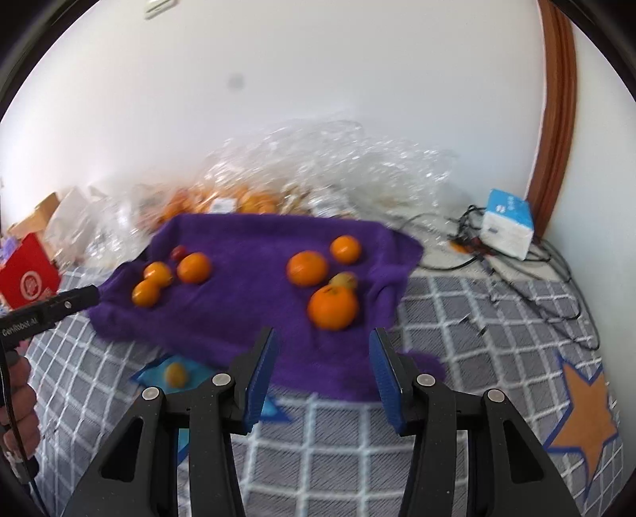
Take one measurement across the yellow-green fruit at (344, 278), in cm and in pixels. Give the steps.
Actual size ≈ 2.5 cm
Edge pixels: (334, 276), (357, 282)
Apparent size = √((357 − 334)² + (282 − 276)²) = 24 px
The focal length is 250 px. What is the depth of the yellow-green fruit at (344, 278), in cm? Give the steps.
Distance = focal length × actual size ÷ apparent size = 250 × 2.5 ÷ 24 = 26.0 cm
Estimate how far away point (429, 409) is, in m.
0.060
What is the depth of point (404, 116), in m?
0.352
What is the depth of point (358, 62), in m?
0.296
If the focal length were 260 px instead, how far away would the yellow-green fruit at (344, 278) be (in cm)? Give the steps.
Distance = focal length × actual size ÷ apparent size = 260 × 2.5 ÷ 24 = 27.1 cm
